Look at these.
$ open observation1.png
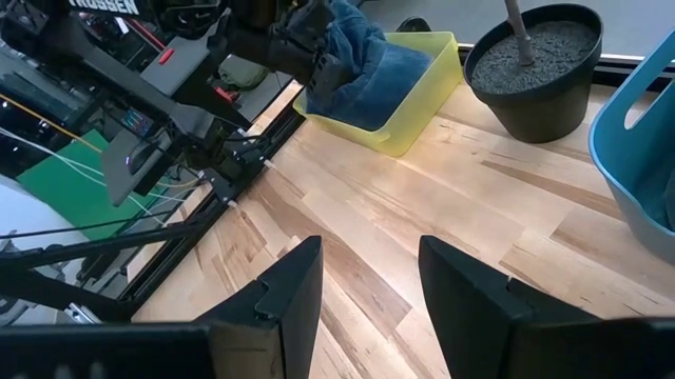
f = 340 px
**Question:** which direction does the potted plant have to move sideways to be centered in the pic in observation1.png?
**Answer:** left

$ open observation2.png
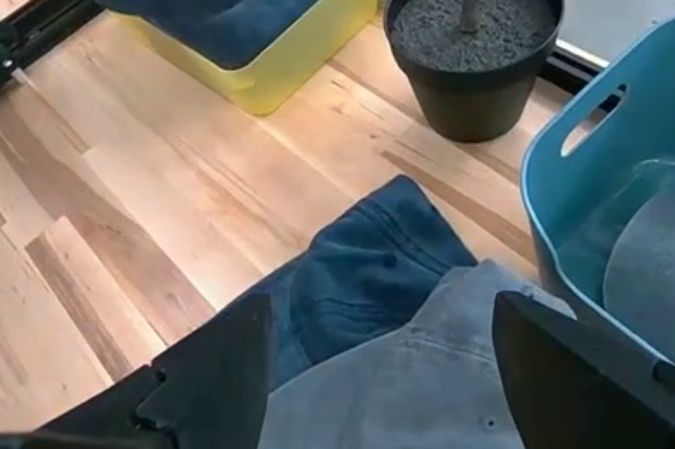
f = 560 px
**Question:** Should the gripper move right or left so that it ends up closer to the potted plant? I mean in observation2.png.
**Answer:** right

